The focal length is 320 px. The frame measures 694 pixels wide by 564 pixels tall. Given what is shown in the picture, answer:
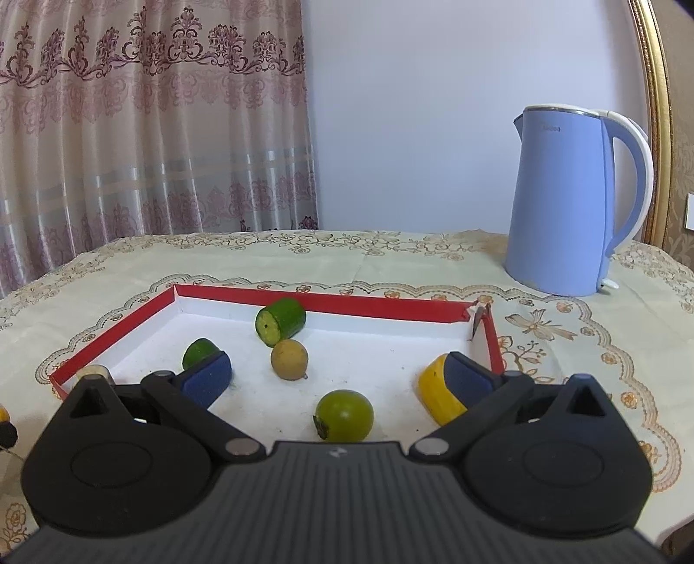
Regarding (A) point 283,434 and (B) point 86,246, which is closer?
(A) point 283,434

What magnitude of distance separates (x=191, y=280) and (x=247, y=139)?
0.877 m

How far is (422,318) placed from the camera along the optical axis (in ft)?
0.879

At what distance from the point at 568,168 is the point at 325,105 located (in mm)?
1111

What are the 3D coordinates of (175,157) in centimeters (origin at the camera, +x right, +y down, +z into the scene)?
(-52.7, -38.4, 91.6)

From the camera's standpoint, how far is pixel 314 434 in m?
0.186

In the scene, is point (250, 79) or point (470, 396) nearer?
point (470, 396)

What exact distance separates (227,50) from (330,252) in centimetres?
96.5

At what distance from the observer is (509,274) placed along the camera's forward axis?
1.286 feet

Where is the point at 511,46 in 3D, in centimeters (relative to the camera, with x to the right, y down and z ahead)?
(58.2, -76.0, 75.9)

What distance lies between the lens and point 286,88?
1164 millimetres

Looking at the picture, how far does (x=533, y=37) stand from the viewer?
2.308 feet

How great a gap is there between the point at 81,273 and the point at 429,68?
46.73 inches

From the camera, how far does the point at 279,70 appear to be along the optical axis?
111.4cm

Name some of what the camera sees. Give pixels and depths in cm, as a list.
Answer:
- green round fruit [345, 415]: 16.4 cm
- tray [325, 302]: 29.0 cm
- tan round fruit [289, 359]: 22.3 cm
- green cut cylinder [280, 321]: 26.6 cm
- blue kettle [564, 200]: 30.2 cm

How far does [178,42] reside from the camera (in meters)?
0.755

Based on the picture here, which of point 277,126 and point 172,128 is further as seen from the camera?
point 277,126

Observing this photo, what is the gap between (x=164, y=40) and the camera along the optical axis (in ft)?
2.494
